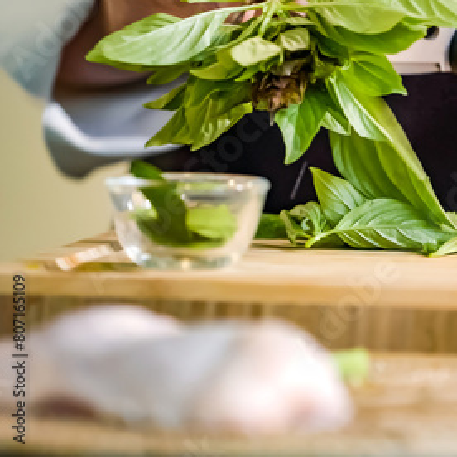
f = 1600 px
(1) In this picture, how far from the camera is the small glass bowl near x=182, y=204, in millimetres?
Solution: 628 mm
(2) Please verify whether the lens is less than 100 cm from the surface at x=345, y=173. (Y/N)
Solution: Y
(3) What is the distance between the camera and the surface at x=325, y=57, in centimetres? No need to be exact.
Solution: 68 cm
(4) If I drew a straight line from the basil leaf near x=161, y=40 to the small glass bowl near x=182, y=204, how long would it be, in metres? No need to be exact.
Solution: 0.07 m
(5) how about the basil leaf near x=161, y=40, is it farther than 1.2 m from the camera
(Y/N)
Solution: N
